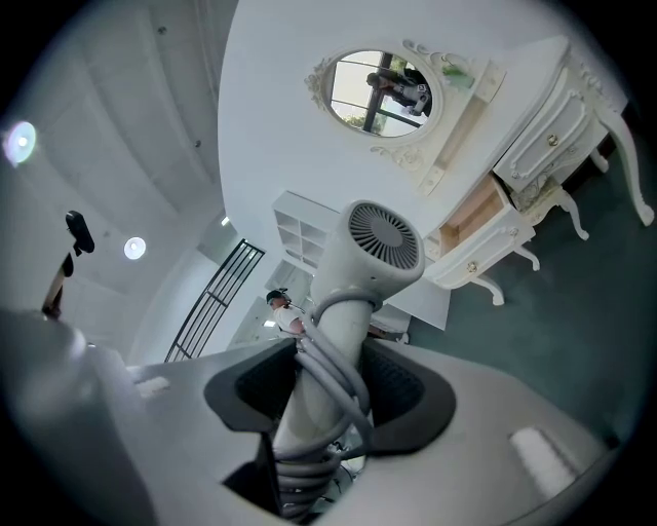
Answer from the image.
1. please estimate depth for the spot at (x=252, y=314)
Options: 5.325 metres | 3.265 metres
3.265 metres
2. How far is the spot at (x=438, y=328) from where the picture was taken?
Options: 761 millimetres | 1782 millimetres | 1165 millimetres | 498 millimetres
1165 millimetres
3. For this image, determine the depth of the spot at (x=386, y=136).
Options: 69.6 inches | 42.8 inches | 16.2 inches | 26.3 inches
26.3 inches
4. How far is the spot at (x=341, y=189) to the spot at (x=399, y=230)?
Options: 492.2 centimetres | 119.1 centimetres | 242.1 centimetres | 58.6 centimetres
119.1 centimetres
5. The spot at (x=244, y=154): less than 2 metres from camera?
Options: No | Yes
Yes
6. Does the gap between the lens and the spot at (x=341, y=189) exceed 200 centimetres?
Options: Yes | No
No
